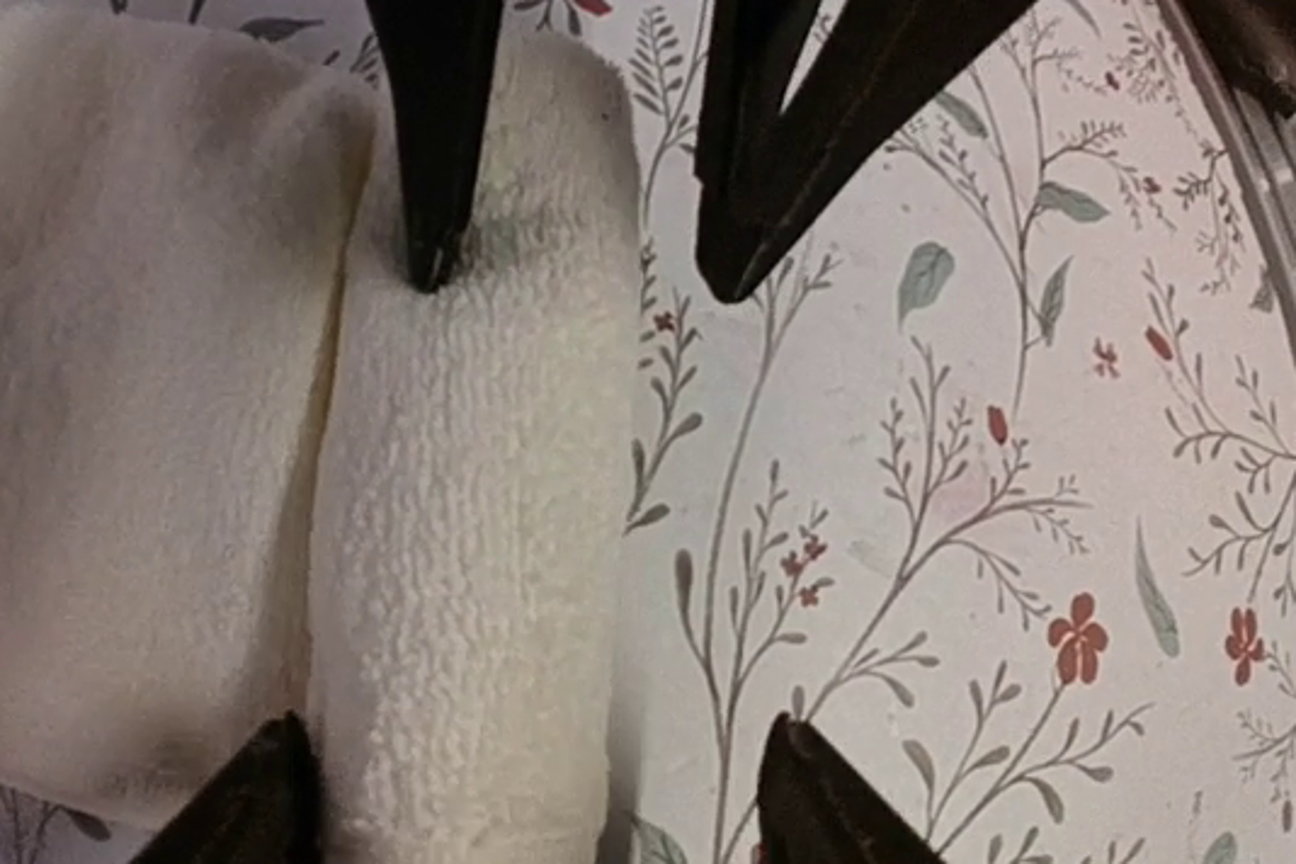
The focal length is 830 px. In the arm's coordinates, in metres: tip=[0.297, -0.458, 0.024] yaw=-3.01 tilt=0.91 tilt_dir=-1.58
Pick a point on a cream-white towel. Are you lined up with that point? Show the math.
Cream-white towel: at (476, 467)
Spot straight below the gripper: (540, 764)
Error right in the image ~ -0.009 m
Error up in the image ~ 0.037 m
Image right, in the arm's axes = (cos(yaw), sin(yaw)) = (cos(-3.01), sin(-3.01)) = (-0.991, -0.131)
Image up, in the arm's axes = (-sin(yaw), cos(yaw)) = (0.131, -0.991)
Move = error right * image right + error up * image up = -0.009 * (-0.991, -0.131) + 0.037 * (0.131, -0.991) = (0.014, -0.035) m
Goal = tip + move = (0.297, -0.458) + (0.014, -0.035) = (0.311, -0.493) m
Length of the move = sqrt(0.014**2 + (-0.035)**2) = 0.038 m
Lined up (within 0.02 m)? 0.038 >= 0.02, so no
